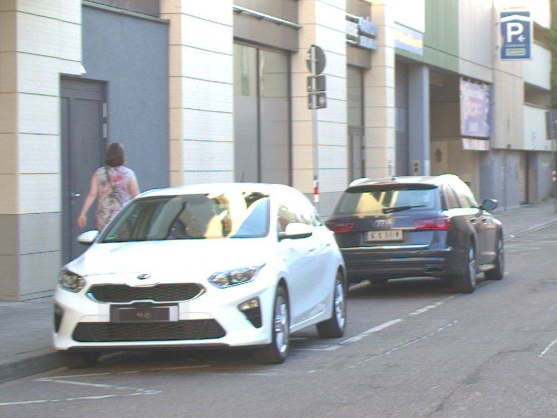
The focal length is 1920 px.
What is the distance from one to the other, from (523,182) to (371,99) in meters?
23.1

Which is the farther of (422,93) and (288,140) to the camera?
(422,93)

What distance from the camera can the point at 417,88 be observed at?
46.3 metres

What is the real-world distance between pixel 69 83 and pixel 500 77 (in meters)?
37.5

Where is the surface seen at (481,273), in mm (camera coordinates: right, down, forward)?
(2470, 780, 23433)

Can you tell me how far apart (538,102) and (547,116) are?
104 inches

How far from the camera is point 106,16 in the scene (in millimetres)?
22956

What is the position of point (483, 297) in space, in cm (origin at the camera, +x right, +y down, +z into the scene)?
(238, 101, 2235)

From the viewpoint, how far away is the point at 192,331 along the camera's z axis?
47.7 feet

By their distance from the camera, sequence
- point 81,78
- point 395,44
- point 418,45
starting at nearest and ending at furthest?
point 81,78
point 395,44
point 418,45

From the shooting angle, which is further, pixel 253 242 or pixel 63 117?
pixel 63 117

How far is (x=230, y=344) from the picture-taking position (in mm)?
14348

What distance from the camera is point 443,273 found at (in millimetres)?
23516

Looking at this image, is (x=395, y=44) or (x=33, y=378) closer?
(x=33, y=378)

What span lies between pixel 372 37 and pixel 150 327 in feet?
79.4

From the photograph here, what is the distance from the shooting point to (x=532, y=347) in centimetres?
1609

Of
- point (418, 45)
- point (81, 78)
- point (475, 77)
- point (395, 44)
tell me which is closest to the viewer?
point (81, 78)

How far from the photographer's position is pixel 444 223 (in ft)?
75.7

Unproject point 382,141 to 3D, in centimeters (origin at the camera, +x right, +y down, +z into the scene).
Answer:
(220, -142, 4058)

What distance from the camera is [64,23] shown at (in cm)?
2110

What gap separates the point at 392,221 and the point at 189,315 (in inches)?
347

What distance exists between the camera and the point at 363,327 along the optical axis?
18.4 m

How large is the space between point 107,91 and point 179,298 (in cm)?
894
